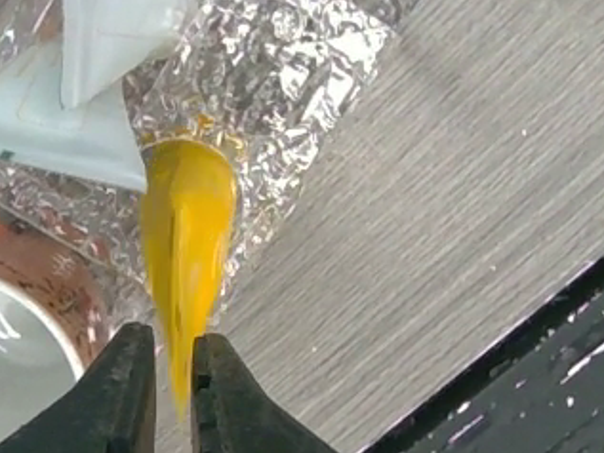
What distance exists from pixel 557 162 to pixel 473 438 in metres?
0.116

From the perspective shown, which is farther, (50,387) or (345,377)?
(345,377)

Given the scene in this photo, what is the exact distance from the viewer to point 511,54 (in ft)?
1.046

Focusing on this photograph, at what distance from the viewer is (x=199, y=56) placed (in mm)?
227

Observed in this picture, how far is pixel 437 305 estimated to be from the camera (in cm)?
33.6

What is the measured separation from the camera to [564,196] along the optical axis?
33.1 centimetres

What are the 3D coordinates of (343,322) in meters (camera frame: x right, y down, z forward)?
(0.016, 0.039, 0.335)

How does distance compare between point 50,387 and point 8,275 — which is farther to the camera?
point 50,387

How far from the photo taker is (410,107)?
1.049ft

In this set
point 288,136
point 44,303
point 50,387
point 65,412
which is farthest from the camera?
point 50,387

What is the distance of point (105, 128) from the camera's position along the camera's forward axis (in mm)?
162

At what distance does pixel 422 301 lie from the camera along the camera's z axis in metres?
0.335

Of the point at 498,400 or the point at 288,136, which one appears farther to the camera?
the point at 498,400

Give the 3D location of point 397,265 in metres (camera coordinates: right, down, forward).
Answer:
(0.036, 0.015, 0.332)

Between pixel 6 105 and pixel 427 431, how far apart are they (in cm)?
24.3

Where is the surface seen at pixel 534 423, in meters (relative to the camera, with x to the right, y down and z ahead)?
(0.093, 0.080, 0.348)

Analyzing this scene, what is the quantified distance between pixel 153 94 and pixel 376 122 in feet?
0.381

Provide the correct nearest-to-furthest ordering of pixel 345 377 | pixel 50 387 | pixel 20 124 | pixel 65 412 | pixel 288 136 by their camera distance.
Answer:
pixel 65 412 → pixel 20 124 → pixel 288 136 → pixel 50 387 → pixel 345 377

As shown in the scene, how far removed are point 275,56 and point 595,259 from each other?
6.76 inches

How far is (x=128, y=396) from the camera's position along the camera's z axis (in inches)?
4.13

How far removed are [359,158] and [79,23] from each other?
0.595 ft

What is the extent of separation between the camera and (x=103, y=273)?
0.806ft
